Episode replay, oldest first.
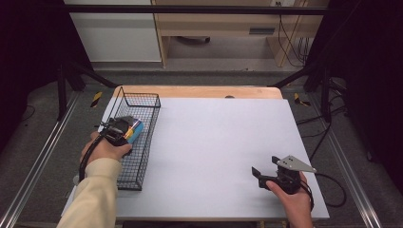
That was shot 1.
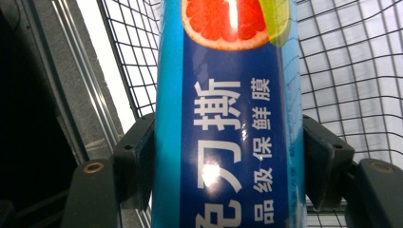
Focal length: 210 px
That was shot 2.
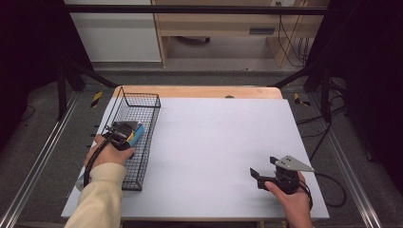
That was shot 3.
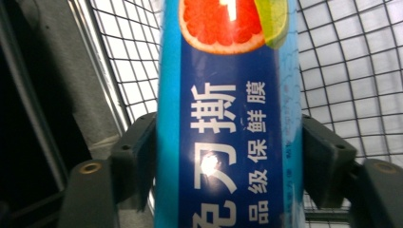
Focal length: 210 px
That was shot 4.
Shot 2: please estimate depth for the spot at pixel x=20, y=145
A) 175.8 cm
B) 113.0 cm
B)

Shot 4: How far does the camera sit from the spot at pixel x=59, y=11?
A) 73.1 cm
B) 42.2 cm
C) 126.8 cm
C)

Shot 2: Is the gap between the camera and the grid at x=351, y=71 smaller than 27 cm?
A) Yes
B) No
A)

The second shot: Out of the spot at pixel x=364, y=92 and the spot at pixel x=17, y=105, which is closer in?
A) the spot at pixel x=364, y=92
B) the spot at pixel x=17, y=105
A)

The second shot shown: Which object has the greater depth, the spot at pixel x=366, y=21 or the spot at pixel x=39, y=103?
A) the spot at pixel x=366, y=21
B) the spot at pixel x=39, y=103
B)

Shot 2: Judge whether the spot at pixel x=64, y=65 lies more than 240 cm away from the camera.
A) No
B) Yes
A)

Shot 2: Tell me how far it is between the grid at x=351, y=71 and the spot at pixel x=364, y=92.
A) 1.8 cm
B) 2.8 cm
A)

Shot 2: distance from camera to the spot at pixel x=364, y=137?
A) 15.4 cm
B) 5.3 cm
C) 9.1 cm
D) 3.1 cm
A)

